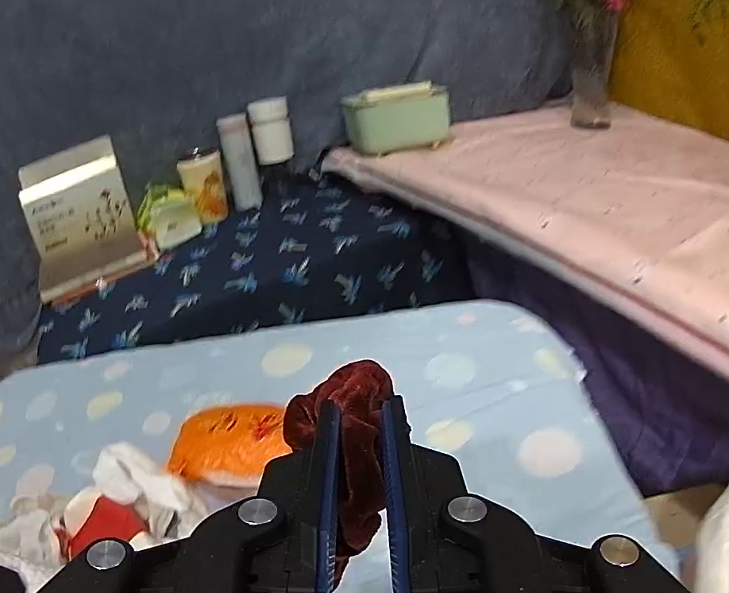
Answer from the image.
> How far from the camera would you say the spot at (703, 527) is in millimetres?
232
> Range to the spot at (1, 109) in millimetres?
681
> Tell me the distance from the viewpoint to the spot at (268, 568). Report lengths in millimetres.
69
